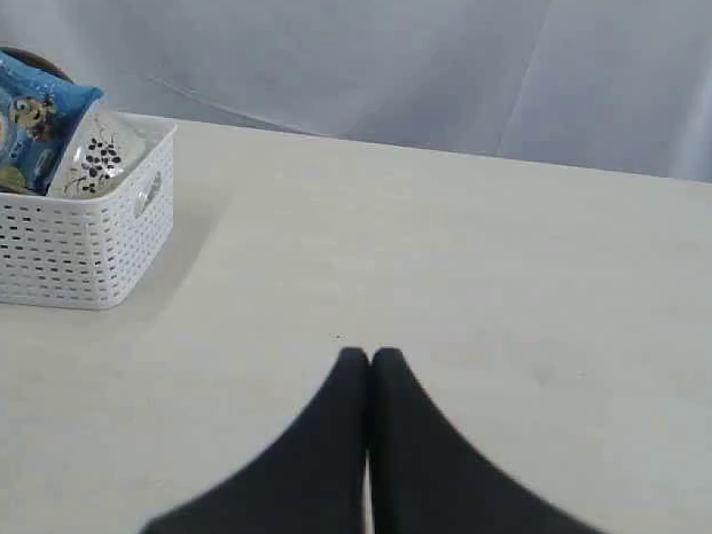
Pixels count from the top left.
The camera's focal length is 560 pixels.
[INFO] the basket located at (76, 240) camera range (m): 0.361
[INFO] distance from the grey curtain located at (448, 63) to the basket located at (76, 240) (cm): 65.5
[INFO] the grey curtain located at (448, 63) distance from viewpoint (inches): 33.6
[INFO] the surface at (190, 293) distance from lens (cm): 41.8
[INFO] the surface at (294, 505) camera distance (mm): 62
